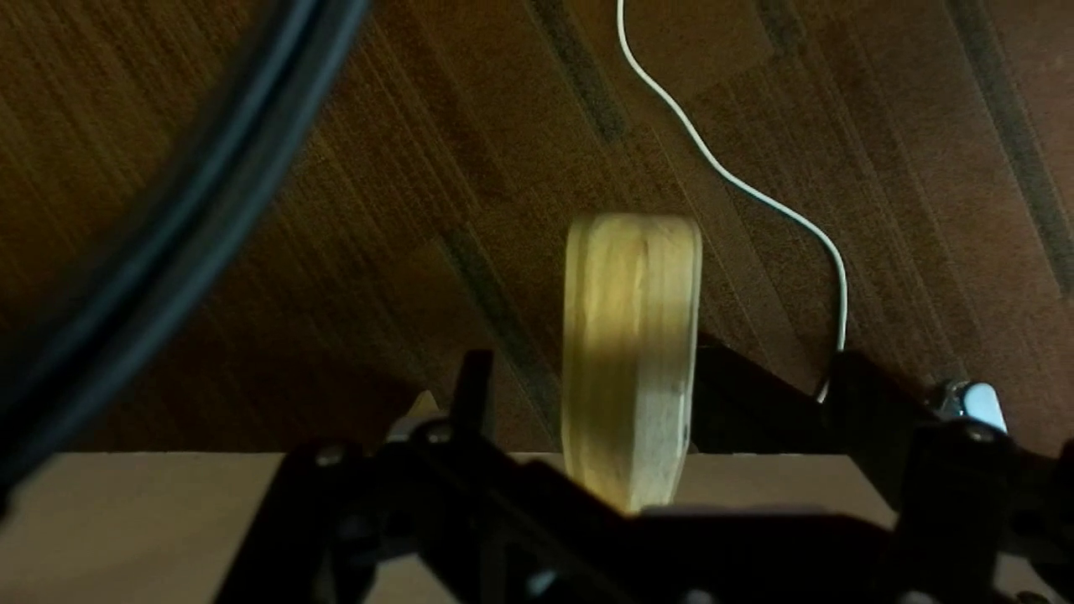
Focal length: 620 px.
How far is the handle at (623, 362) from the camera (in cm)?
16.4
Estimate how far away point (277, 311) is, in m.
0.97
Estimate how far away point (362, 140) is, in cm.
94.7
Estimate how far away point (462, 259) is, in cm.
98.6
